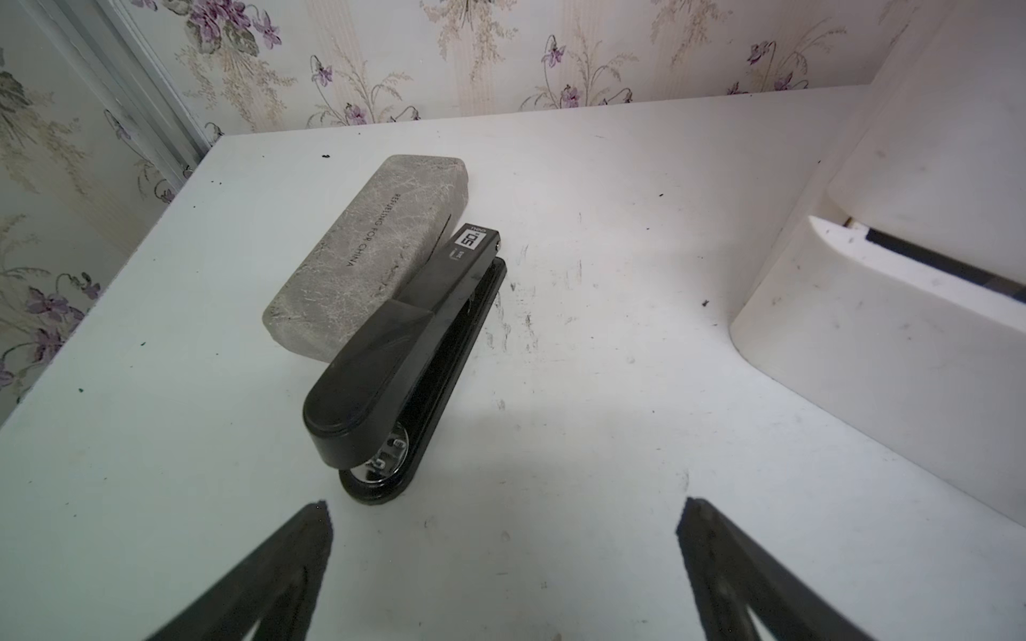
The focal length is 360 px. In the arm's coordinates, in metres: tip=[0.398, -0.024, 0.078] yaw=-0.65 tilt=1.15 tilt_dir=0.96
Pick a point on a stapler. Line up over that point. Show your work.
Stapler: at (375, 401)
Going straight down, the gripper lands at: (520, 559)
Error right in the image ≈ -0.049 m
Error up in the image ≈ 0.040 m
Image right, in the arm's axes = (cos(yaw), sin(yaw)) = (cos(-0.65), sin(-0.65)) = (0.796, -0.605)
Image up, in the arm's axes = (-sin(yaw), cos(yaw)) = (0.605, 0.796)
Move = error right * image right + error up * image up = -0.049 * (0.796, -0.605) + 0.040 * (0.605, 0.796) = (-0.015, 0.061) m
Goal = tip + move = (0.398, -0.024) + (-0.015, 0.061) = (0.383, 0.037) m
Length of the move = sqrt((-0.015)^2 + 0.061^2) = 0.063 m
Already lined up (within 0.02 m)? 0.063 >= 0.02, so no
